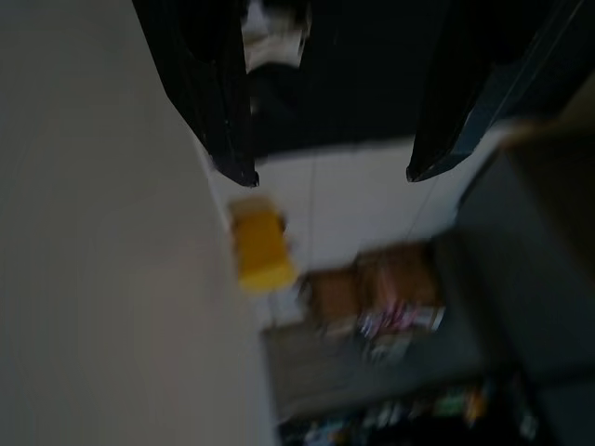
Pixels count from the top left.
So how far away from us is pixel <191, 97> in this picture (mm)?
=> about 73 millimeters
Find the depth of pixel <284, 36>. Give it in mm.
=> about 819 millimeters
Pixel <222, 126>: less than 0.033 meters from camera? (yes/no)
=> no
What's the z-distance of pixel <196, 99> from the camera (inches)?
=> about 2.9 inches
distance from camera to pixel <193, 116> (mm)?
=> about 77 millimeters
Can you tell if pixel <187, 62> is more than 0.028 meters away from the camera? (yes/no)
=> yes
